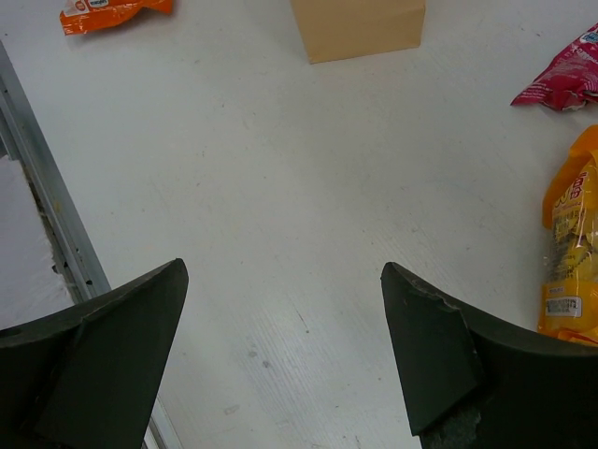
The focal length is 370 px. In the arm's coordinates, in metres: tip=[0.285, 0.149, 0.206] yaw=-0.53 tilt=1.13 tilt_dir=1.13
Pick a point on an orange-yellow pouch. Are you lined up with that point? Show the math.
Orange-yellow pouch: at (570, 208)
Where the gripper would land if lowered vertically: (329, 296)
Gap right in the image ≈ 0.179 m
Gap up in the image ≈ 0.059 m
Image right, in the arm's axes = (cos(yaw), sin(yaw)) = (cos(-0.53), sin(-0.53)) = (0.863, -0.506)
Image up, in the arm's axes = (-sin(yaw), cos(yaw)) = (0.506, 0.863)
Move = gap right × image right + gap up × image up = 0.179 × (0.863, -0.506) + 0.059 × (0.506, 0.863) = (0.184, -0.040) m
Goal = tip + move = (0.285, 0.149) + (0.184, -0.040) = (0.469, 0.109) m
Distance to move = √(0.184² + (-0.040)²) = 0.188 m
Lined up (within 0.02 m)? 0.188 ≥ 0.02, so no
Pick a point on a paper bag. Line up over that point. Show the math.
Paper bag: at (339, 28)
Where the gripper would land if lowered vertically: (329, 296)
Gap right in the image ≈ 0.017 m
Gap up in the image ≈ 0.237 m
Image right, in the arm's axes = (cos(yaw), sin(yaw)) = (cos(-0.53), sin(-0.53)) = (0.863, -0.506)
Image up, in the arm's axes = (-sin(yaw), cos(yaw)) = (0.506, 0.863)
Move = gap right × image right + gap up × image up = 0.017 × (0.863, -0.506) + 0.237 × (0.506, 0.863) = (0.135, 0.196) m
Goal = tip + move = (0.285, 0.149) + (0.135, 0.196) = (0.420, 0.345) m
Distance to move = √(0.135² + 0.196²) = 0.238 m
Already lined up (within 0.02 m)? 0.238 ≥ 0.02, so no
